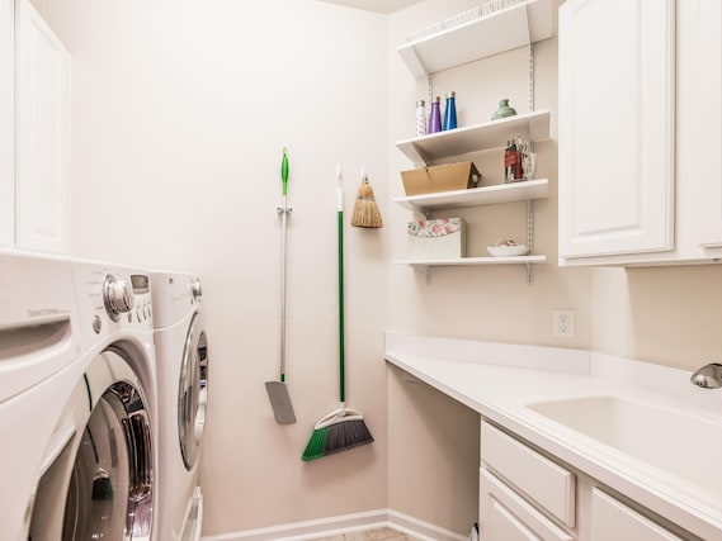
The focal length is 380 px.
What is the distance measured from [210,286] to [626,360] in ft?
5.78

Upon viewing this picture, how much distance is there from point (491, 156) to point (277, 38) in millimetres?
1220

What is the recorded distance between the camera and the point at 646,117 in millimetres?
994

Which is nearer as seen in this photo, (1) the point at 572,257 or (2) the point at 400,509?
(1) the point at 572,257

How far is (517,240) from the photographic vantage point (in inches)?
66.4

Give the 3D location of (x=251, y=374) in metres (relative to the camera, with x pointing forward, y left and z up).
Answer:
(1.86, 0.52, -0.50)

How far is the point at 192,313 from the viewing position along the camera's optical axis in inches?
54.5

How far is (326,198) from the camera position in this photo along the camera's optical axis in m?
1.96

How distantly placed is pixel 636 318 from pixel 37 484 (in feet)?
5.32

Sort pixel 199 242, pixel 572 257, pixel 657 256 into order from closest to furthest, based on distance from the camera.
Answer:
pixel 657 256 → pixel 572 257 → pixel 199 242

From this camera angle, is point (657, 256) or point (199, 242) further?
point (199, 242)

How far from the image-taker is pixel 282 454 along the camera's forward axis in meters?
1.88

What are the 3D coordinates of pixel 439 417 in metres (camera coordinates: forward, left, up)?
(1.89, -0.40, -0.74)

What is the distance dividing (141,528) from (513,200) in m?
1.67

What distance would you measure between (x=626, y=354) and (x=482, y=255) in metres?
0.69

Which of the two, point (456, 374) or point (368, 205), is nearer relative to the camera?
point (456, 374)

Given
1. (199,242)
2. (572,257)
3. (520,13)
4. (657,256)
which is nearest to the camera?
(657,256)

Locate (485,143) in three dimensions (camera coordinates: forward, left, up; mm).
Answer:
(1731, -574, 584)

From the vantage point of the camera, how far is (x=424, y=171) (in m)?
1.67

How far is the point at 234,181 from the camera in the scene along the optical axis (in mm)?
1875

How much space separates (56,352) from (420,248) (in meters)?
1.49

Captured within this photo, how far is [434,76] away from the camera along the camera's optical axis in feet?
6.25

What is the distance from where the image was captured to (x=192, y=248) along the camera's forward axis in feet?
5.97
